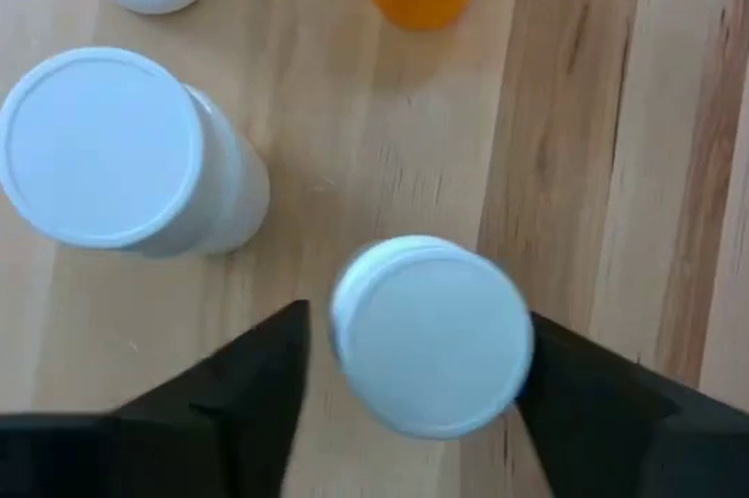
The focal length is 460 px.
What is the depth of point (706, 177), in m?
0.161
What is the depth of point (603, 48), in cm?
15.8
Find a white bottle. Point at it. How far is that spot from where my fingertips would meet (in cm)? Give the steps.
Where the fingertips would meet: at (414, 329), depth ≈ 11.0 cm
White bottle: at (133, 173), depth ≈ 7.8 cm
Forward = object depth - fingertip depth = 7.8 - 11.0 = -3.2 cm
Right of the fingertips ≈ -5.1 cm
Down from the fingertips ≈ -3.2 cm
Distance = sqrt(forward^2 + right^2 + down^2) = sqrt((-3.2)^2 + (-5.1)^2 + (-3.2)^2) = 6.8 cm
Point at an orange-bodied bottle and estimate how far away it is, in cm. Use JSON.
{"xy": [414, 14], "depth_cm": 14.6}
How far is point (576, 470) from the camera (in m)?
0.076
